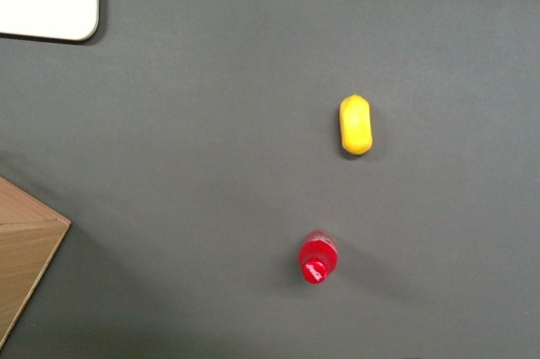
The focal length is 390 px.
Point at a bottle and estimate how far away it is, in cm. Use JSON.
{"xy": [318, 251], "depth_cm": 46.1}
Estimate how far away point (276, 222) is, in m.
0.60
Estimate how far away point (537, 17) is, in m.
0.55
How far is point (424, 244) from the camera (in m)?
0.60
